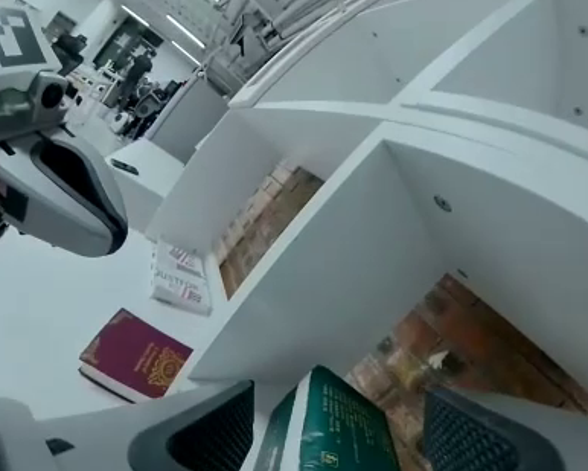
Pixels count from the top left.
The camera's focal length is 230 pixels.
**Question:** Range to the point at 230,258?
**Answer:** Maybe 90.8 cm.

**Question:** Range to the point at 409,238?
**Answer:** Maybe 19.1 cm.

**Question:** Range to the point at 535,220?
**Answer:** Maybe 6.6 cm.

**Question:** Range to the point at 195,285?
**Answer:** Maybe 69.2 cm.

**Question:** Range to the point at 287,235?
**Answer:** Maybe 15.2 cm.

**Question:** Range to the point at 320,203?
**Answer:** Maybe 14.5 cm.

